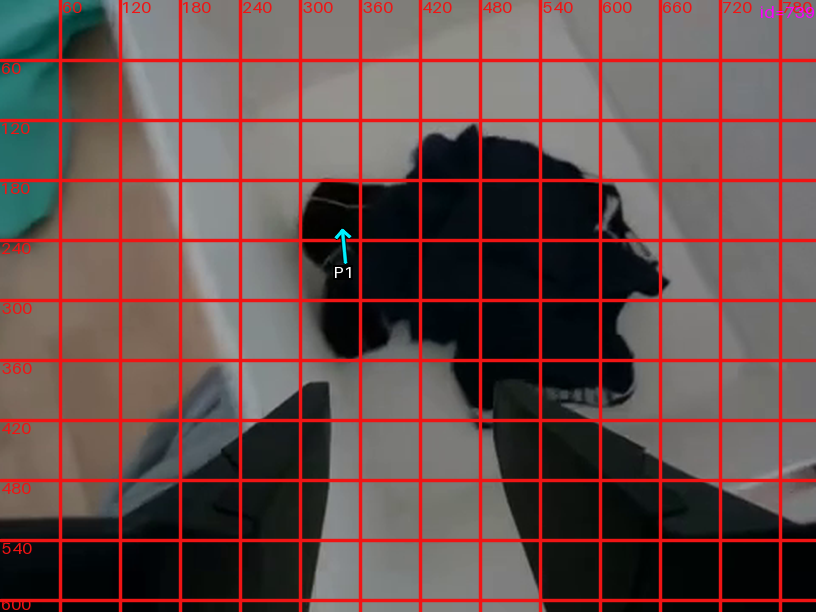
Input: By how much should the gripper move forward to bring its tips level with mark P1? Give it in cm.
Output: 28.9 centimetres.
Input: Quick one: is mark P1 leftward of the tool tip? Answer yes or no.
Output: Yes.
